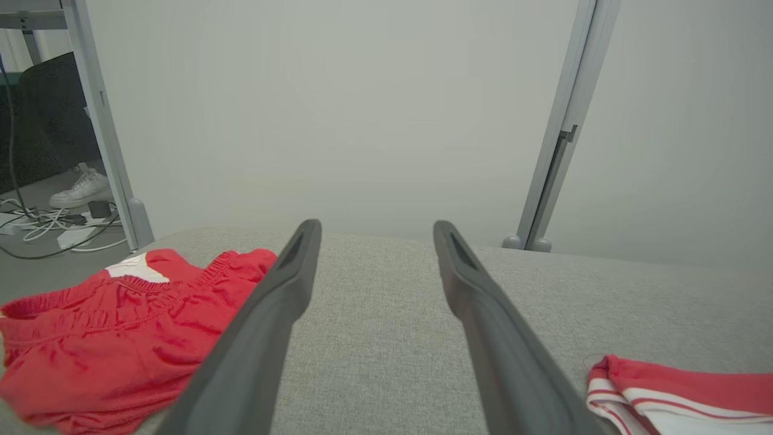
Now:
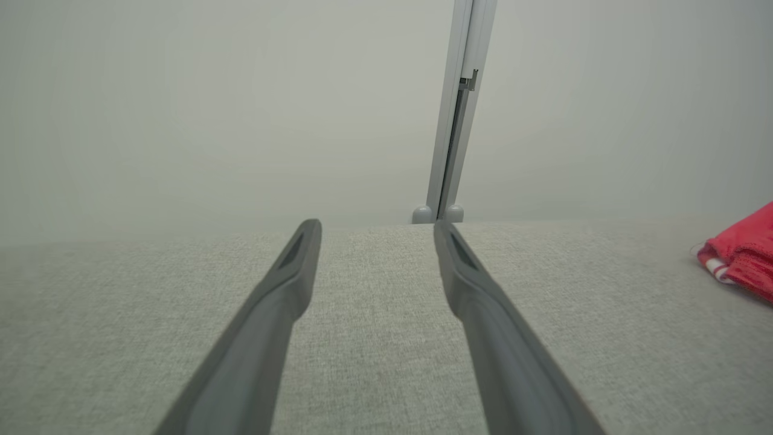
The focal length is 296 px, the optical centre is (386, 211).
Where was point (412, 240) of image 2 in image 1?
[514, 259]
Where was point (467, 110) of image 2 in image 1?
[564, 158]
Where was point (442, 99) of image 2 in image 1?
[542, 147]
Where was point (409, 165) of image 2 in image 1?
[505, 199]
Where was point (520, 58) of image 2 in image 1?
[619, 117]
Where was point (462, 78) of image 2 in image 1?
[562, 131]
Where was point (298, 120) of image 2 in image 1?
[420, 157]
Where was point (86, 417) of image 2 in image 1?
[353, 316]
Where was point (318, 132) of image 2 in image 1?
[434, 166]
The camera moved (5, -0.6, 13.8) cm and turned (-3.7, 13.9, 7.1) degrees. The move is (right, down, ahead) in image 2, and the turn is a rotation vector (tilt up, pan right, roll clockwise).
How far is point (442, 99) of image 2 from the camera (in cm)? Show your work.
In image 1: (542, 147)
Lens distortion: small
Corrected for the turn = (542, 147) rotated by (3.7, -13.9, -7.1) degrees = (452, 120)
Parallax in y = 120 - 99 = 21 px
Pixels from centre = 120 - 211 = -91 px
Depth = (focal length * move down - pixels from centre * move ahead) / parallax = (296 * (-0.6) - (-91) * 13.8) / 21 = (-177.6 - (-1255.8)) / 21 = 1078.2 / 21 = 51.3 cm
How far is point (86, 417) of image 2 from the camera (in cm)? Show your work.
In image 1: (353, 316)
Lens distortion: too large to triangulate
Depth ≈ 12.1 cm
